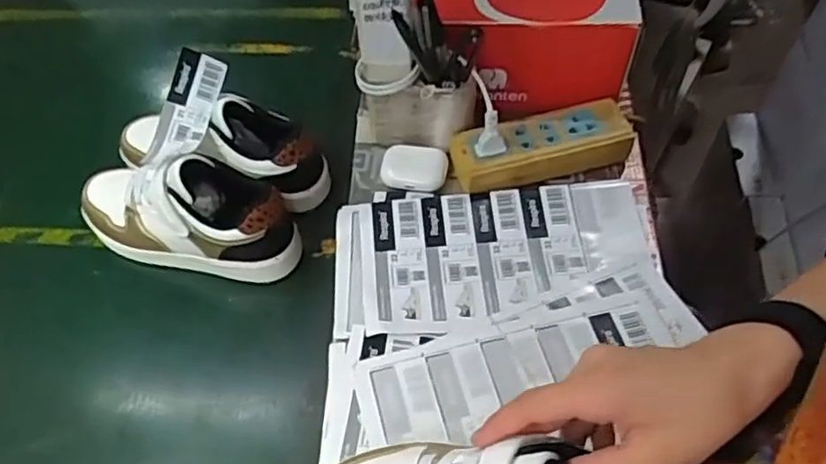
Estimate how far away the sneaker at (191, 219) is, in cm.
56.7
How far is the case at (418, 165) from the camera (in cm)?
57.8
